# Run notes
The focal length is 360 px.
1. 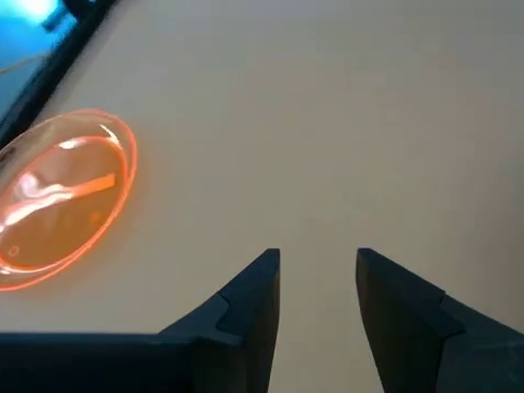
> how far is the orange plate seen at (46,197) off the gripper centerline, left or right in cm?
left: 20.7
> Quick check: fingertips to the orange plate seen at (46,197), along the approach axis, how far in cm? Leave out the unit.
17.6
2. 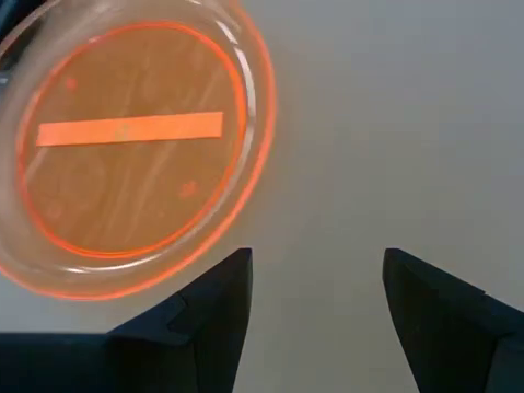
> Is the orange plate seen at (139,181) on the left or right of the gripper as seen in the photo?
left
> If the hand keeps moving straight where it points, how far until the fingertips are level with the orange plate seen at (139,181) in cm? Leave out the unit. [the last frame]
6.3
